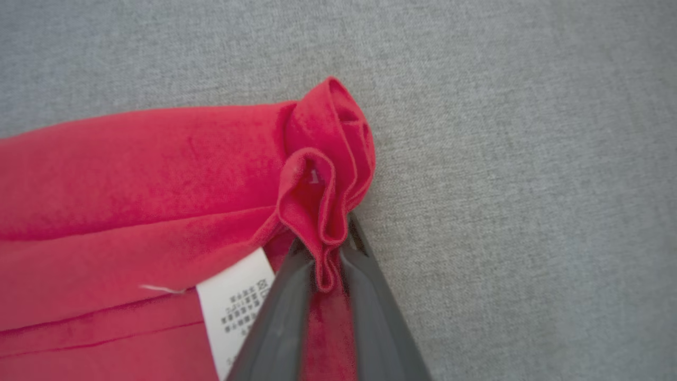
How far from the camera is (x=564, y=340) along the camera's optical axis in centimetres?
9.4

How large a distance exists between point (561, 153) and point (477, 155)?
35mm

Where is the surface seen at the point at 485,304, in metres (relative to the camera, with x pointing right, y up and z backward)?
(0.055, -0.035, -0.096)

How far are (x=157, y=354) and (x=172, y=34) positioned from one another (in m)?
0.13

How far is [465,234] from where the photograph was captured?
98mm

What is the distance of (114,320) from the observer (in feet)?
0.30

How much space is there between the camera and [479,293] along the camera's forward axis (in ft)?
0.31

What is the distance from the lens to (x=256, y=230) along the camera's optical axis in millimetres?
92

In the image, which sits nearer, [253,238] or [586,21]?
[253,238]

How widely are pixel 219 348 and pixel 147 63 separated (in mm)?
116

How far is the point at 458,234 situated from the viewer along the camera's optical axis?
0.321 feet

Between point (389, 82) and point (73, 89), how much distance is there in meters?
0.13

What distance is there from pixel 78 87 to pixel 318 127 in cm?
10.8

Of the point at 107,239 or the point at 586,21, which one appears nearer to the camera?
the point at 107,239

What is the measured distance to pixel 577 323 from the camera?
0.10 metres

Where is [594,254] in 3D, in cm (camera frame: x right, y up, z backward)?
(10.0, -1.8, -9.7)

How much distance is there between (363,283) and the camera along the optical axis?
0.227 feet

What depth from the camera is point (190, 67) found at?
0.11 meters

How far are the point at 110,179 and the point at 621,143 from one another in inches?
7.89

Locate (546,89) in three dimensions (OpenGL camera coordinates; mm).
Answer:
(86, 49, -105)
